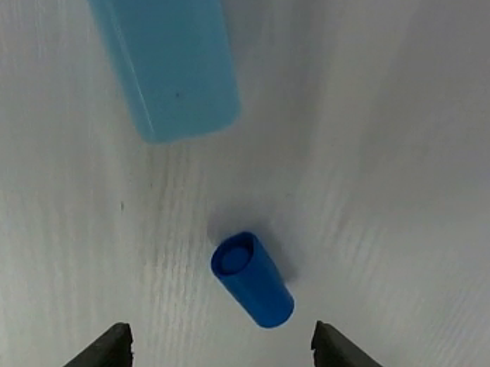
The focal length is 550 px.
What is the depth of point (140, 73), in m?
0.106
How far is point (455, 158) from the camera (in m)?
0.155
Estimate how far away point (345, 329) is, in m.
0.207
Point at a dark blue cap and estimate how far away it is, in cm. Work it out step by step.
Location: (245, 267)
Endpoints: (235, 297), (274, 264)
Size in pixels = √((274 − 235)² + (297 − 264)²) = 51 px
Physical size ≈ 1.5 cm
Depth = focal length × physical size ÷ size in pixels = 550 × 1.5 ÷ 51 = 16.2 cm
